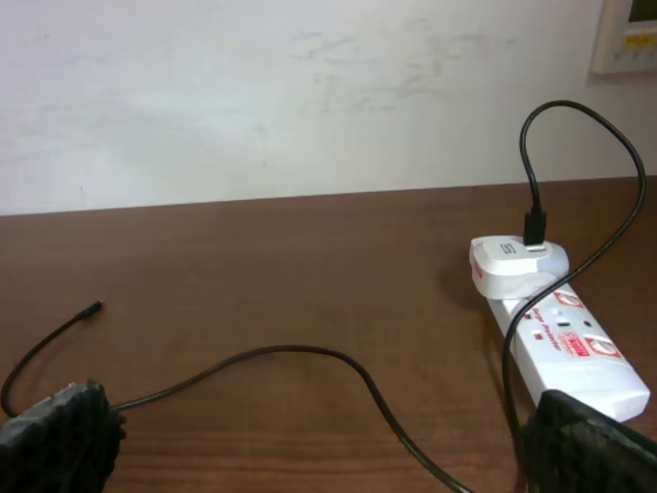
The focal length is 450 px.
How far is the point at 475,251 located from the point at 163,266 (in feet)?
1.076

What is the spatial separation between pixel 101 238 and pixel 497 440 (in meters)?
0.499

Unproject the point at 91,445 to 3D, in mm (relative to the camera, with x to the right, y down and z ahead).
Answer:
(-50, 42, 93)

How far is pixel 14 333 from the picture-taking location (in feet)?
1.315

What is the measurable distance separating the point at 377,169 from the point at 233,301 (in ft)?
0.969

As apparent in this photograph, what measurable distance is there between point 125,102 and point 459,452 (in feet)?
1.817

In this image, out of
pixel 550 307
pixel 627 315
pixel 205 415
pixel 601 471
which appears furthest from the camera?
pixel 627 315

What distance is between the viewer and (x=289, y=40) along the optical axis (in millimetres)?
536

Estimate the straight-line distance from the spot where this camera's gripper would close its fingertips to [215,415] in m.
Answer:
0.241

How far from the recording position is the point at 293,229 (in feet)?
1.792

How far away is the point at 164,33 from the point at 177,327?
1.197 ft

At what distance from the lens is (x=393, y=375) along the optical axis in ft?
1.078

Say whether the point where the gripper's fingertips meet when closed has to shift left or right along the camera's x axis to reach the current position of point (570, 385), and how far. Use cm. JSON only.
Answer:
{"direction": "right", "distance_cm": 15.2}

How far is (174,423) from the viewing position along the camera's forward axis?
11.90 inches

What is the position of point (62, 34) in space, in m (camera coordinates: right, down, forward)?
(-0.325, -0.258, 0.533)

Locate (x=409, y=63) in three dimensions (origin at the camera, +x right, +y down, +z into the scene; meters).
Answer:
(0.101, -0.227, 0.549)

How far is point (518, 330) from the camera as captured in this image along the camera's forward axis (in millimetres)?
325

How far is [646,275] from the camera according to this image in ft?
1.371

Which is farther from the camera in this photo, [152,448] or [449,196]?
[449,196]

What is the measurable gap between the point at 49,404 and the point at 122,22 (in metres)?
0.571

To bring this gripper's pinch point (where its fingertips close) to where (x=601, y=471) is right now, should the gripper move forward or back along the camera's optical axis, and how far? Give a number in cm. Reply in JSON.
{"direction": "back", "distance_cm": 2.0}

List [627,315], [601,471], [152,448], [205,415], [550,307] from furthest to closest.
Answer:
[627,315] → [550,307] → [205,415] → [152,448] → [601,471]

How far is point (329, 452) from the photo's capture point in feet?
0.906

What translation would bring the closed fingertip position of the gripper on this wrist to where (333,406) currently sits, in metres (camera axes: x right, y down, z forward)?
(0.004, 0.076, 0.213)

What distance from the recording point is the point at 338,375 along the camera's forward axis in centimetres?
33.2

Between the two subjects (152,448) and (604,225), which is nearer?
(152,448)
